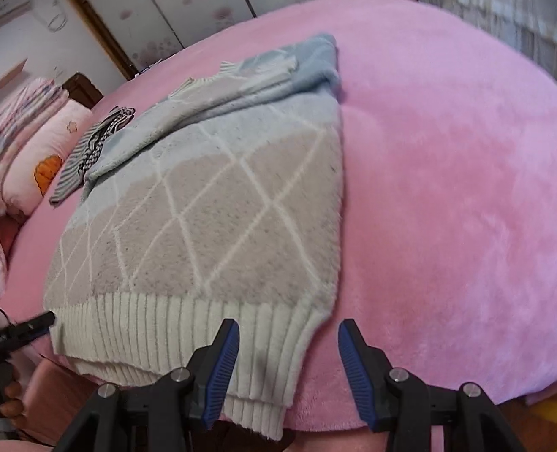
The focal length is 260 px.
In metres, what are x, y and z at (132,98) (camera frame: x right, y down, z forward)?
(-0.607, -0.549, 0.858)

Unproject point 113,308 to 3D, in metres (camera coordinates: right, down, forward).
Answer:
(-0.143, 0.066, 0.180)

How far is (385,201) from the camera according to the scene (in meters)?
0.145

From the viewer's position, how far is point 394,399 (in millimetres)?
59

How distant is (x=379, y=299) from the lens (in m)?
0.119

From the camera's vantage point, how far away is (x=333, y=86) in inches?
9.42

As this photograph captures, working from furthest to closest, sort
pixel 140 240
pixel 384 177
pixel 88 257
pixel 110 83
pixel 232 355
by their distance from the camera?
pixel 110 83 > pixel 88 257 > pixel 140 240 > pixel 384 177 > pixel 232 355

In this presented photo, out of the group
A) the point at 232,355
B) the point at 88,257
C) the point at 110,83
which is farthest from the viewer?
the point at 110,83

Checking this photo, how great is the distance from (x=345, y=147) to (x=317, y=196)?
0.056 metres

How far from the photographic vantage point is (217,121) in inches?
10.82

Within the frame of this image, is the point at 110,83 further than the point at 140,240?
Yes

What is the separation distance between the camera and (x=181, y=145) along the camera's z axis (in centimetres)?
27.5

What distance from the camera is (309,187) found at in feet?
0.534

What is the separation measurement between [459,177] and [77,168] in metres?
0.657

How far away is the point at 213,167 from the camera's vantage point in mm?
221

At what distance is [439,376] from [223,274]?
0.137 meters

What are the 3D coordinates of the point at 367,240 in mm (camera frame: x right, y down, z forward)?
(49, 8, 136)

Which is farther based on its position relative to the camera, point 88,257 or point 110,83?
point 110,83

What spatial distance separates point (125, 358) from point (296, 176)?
193 mm

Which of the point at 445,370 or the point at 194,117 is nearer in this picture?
the point at 445,370

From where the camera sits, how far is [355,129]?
7.59 inches

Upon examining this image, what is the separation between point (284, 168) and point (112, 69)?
275.1cm

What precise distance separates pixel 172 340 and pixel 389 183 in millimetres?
175
